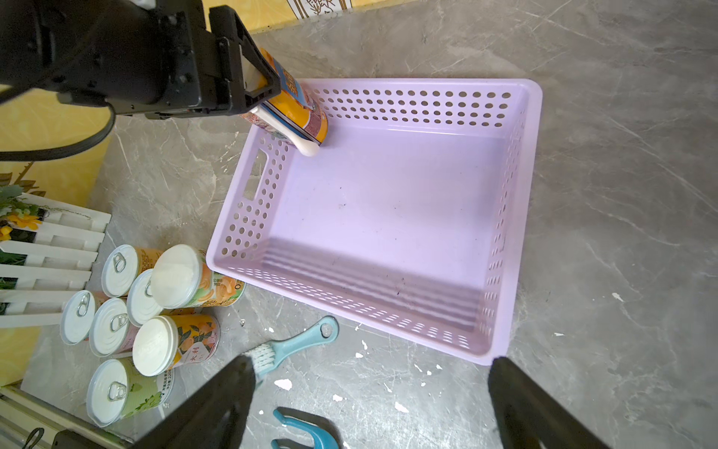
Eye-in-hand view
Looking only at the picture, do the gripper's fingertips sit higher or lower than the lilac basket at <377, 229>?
Lower
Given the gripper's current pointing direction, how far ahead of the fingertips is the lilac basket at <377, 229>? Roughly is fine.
About 0.25 meters
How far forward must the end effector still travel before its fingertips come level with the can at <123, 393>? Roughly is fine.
About 0.14 meters
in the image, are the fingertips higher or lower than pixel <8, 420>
Higher
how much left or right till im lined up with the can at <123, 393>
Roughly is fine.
0.32 meters left
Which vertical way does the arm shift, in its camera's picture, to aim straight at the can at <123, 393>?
Down
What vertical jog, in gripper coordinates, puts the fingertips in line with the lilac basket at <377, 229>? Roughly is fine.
0.07 meters down
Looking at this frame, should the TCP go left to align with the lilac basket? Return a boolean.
False
